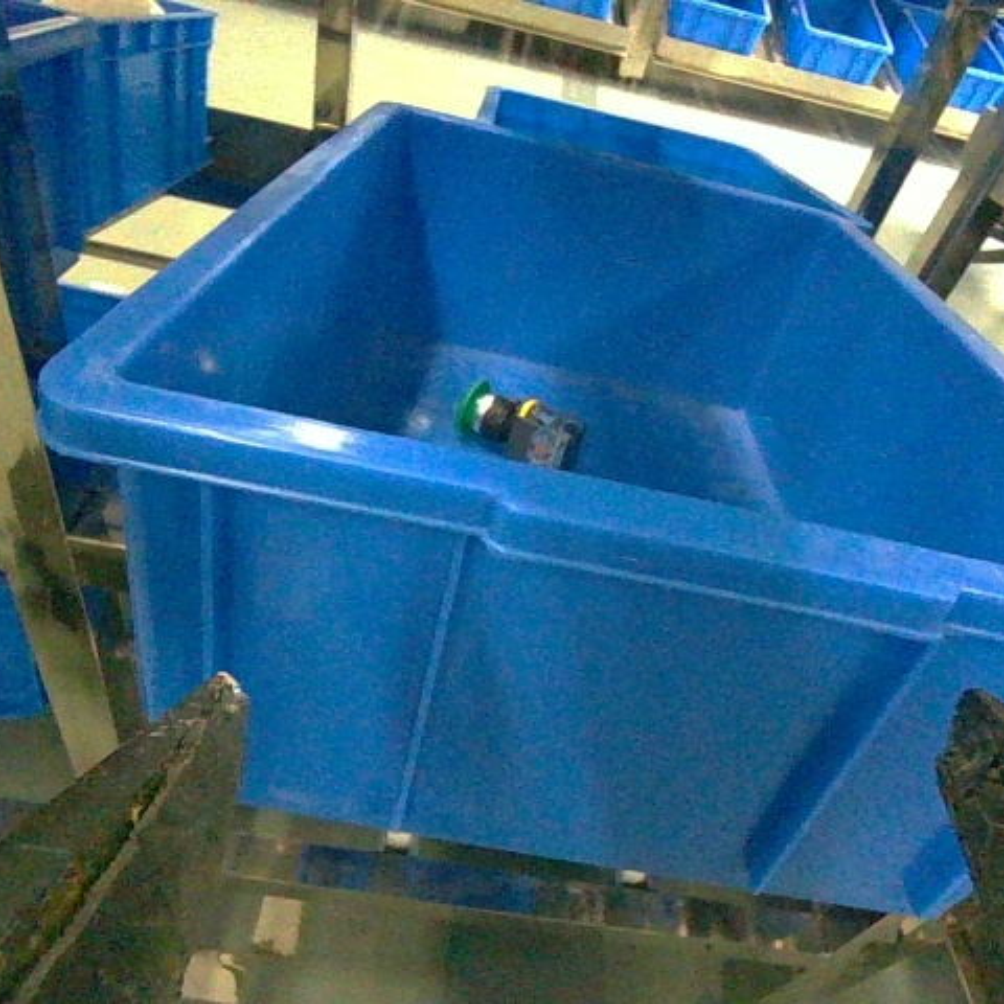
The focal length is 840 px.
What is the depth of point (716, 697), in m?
0.252
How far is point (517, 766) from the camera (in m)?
0.275
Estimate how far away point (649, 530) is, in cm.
20.8
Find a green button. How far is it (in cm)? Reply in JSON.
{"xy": [515, 421], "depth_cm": 52.7}
